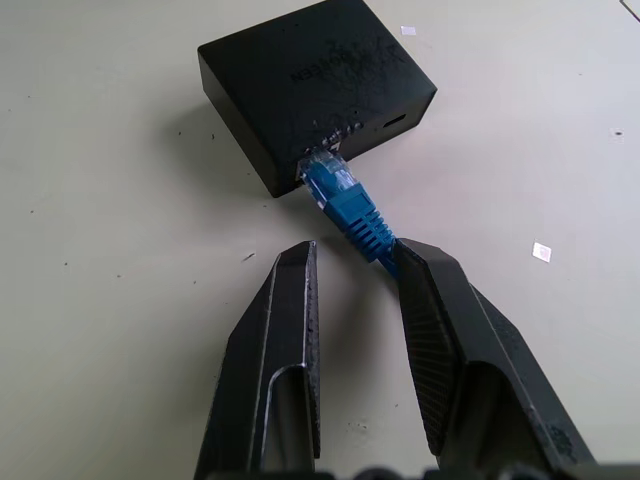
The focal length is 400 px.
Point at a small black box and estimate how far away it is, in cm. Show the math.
Position in the image: (318, 75)
Edge pixels: (229, 127), (395, 40)
Apparent size = √((395 - 229)² + (127 - 40)²) = 187 px
True size ≈ 5.5 cm
Distance from the camera = focal length · true size / apparent size = 400 · 5.5 / 187 = 11.8 cm
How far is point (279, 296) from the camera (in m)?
0.072
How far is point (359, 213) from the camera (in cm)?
10.1
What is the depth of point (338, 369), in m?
0.096
